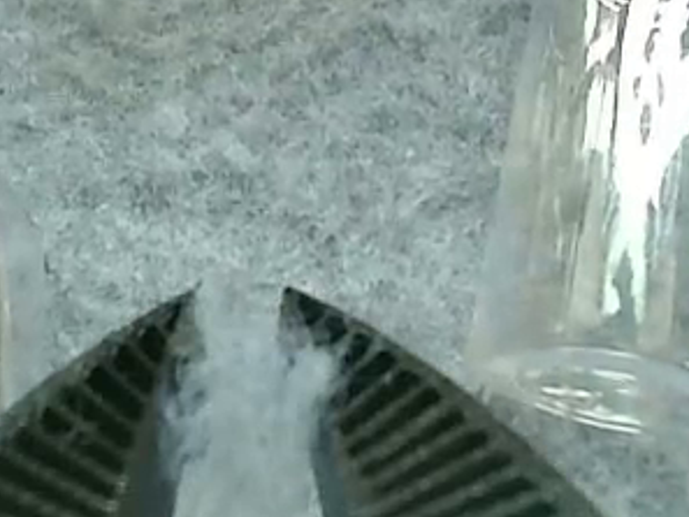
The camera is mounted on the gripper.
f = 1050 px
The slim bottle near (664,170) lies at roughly 0.154 m from the camera.
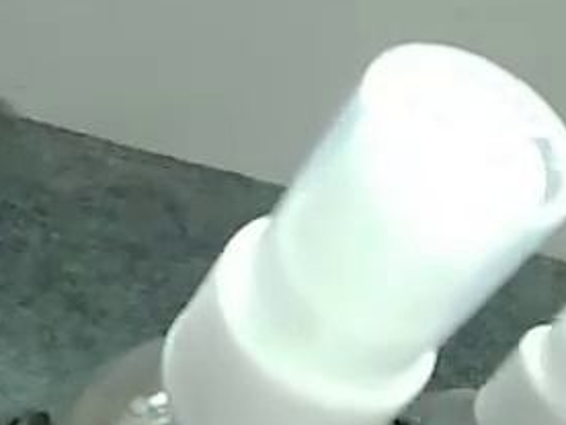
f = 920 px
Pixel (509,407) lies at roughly 0.158 m from the camera.
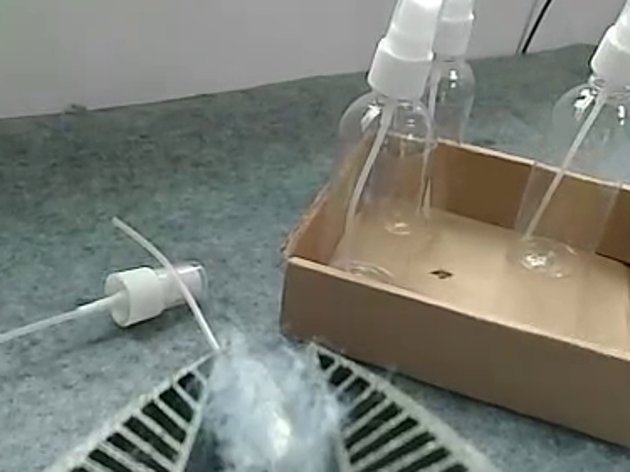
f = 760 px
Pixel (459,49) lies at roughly 0.358 m from the camera.
